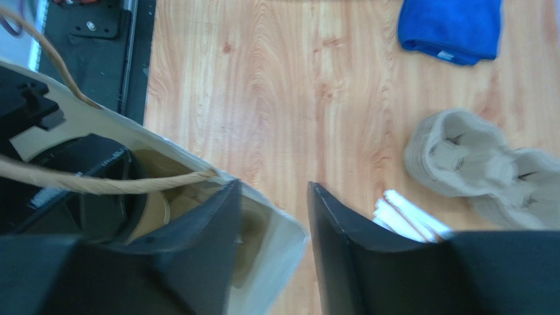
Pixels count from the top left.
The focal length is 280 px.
Give the depth of the spot at x=411, y=34 relative to the camera. In centimeters, please. No need to be exact. Just the number. -> 44
How far are the spot at x=419, y=15 and the spot at x=411, y=34 from each other, in centimeters? No need to be exact. Just the number. -> 3
Say which is more distant from the camera: the spot at x=255, y=130 or the spot at x=170, y=225. -> spot at x=255, y=130
Find the distance between the spot at x=393, y=13 and the camera. In centimeters, please. No need to be exact. Just the number. -> 48
Are the camera and the spot at x=93, y=45 separated by more than 100 centimeters? -> no
what is distance of the spot at x=225, y=41 to the camera
In centimeters, please. No need to be exact. Just the number. -> 45
So how far is the spot at x=93, y=45 from the spot at x=225, y=41, in centimeters? No need to be exact. Just the number. -> 20
I need the actual distance from the spot at x=170, y=225 to the spot at x=393, y=13, not the on-screen one. In centimeters, please. No need to be exact. Just the number. -> 53
